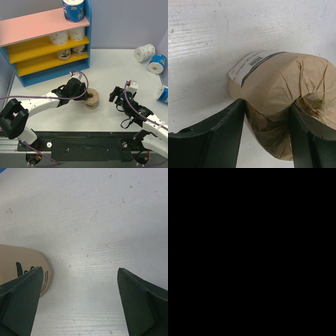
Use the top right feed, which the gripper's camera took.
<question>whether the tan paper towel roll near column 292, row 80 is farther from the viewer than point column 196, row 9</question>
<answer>no</answer>
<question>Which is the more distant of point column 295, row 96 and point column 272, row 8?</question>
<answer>Point column 272, row 8, I'd say.</answer>
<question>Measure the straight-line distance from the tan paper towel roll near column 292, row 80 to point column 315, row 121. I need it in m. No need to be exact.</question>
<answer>About 0.04 metres apart.</answer>
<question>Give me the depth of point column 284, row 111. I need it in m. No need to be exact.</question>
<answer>The camera is 0.12 metres from point column 284, row 111.</answer>
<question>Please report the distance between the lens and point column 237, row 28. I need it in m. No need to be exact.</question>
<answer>It's 0.21 metres away.</answer>
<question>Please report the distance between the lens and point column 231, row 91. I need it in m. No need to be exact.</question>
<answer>About 0.21 metres from the camera.</answer>
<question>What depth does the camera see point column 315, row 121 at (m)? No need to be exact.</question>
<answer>Close to 0.09 metres.</answer>
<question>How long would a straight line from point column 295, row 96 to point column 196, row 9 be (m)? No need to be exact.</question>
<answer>Approximately 0.16 metres.</answer>
